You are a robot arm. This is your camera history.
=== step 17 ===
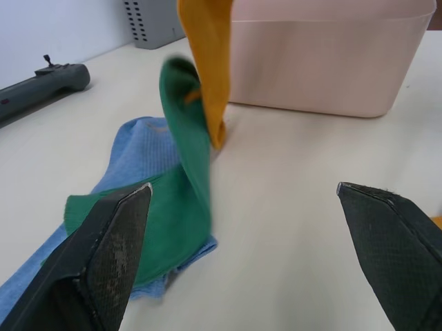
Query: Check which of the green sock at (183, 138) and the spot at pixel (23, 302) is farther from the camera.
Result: green sock at (183, 138)
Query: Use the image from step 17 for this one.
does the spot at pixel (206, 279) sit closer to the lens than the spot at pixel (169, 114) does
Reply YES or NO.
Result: YES
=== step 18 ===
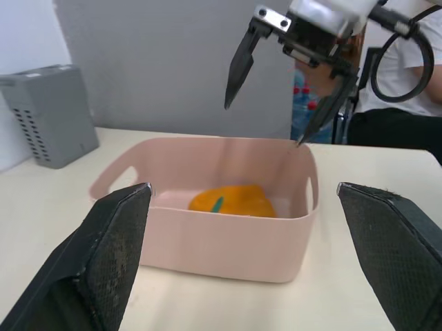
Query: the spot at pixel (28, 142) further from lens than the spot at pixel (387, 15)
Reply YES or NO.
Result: YES
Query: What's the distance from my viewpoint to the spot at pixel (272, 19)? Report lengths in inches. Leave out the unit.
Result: 8.7
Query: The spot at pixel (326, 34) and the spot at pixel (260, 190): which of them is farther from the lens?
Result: spot at pixel (260, 190)
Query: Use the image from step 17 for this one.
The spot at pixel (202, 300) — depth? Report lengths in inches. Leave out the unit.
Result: 6.1
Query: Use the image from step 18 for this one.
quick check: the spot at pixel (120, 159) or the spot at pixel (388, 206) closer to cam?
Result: spot at pixel (388, 206)
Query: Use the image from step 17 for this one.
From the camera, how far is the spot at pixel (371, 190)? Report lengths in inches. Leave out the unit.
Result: 3.3
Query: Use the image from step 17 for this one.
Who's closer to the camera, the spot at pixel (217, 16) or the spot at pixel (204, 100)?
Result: spot at pixel (217, 16)
